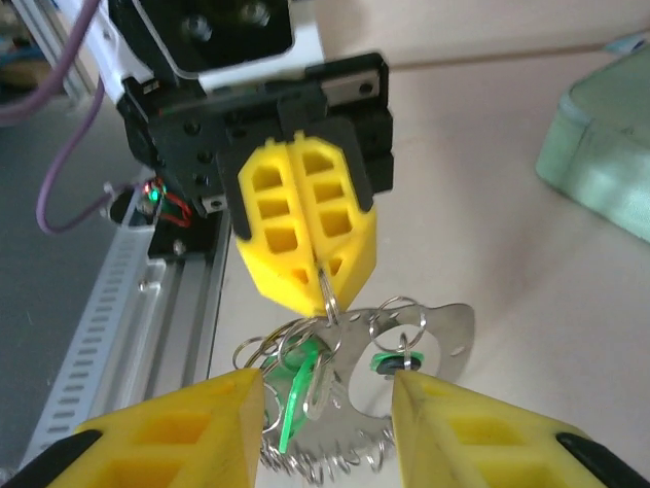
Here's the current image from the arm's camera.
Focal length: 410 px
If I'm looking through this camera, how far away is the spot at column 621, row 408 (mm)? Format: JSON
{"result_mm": 284}
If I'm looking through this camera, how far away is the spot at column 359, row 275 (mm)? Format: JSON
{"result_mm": 140}
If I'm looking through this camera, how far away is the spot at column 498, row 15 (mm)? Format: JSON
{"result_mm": 637}
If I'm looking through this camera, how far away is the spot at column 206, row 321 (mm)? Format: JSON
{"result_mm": 362}
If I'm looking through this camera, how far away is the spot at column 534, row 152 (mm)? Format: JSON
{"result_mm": 479}
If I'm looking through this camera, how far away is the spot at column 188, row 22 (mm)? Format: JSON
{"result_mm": 123}
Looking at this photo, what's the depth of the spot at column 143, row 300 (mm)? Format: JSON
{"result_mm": 383}
